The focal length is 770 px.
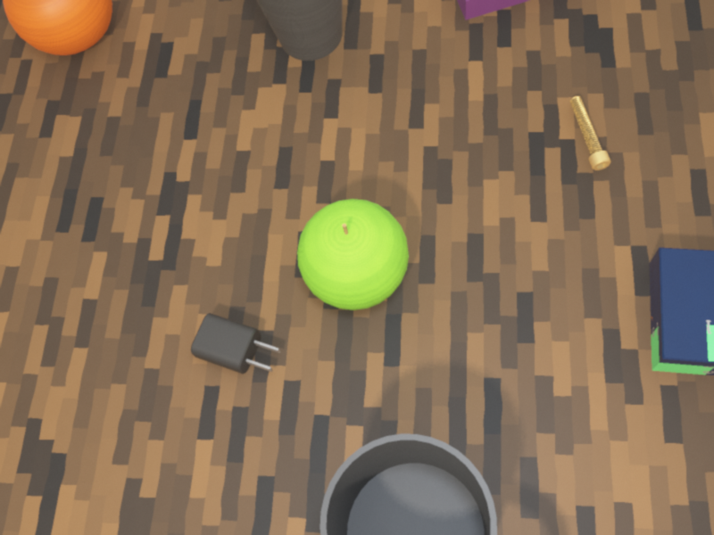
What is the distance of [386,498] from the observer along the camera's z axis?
445mm

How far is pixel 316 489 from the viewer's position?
17.93 inches

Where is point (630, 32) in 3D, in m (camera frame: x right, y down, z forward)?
(0.197, -0.169, 0.552)

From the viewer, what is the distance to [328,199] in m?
0.53

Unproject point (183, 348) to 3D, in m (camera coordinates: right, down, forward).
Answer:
(-0.113, 0.052, 0.499)

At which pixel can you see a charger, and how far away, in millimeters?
(228, 343), 476 millimeters

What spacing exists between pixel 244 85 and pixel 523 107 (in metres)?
0.20

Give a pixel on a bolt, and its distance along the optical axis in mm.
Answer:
[590,136], 513 mm

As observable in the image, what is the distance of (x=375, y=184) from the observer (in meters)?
0.53

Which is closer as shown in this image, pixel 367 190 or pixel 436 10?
pixel 367 190

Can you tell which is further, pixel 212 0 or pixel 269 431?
pixel 212 0

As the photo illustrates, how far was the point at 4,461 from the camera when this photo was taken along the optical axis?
484 millimetres

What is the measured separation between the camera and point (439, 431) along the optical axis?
460 mm

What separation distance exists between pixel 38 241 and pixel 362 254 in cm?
24.9

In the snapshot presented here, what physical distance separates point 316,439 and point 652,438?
0.20m

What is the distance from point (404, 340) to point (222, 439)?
0.421 feet

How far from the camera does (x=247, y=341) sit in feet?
1.56

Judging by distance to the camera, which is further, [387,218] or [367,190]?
[367,190]

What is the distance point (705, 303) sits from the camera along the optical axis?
0.44m
